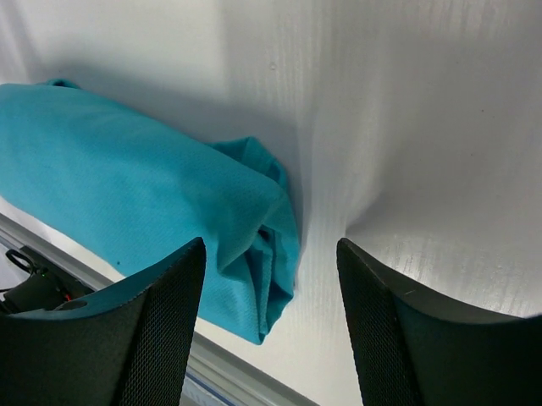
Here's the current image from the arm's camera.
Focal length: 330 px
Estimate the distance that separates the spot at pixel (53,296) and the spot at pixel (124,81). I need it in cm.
Roughly 43.0 centimeters.

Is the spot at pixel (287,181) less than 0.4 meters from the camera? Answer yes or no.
Yes.

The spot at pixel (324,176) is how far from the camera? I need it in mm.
Roughly 147 millimeters.

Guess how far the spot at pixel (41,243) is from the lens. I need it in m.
Roughly 0.496 meters.

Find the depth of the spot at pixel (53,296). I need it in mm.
Roughly 488 millimeters.

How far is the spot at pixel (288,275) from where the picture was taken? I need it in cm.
Roughly 18.0 centimeters.

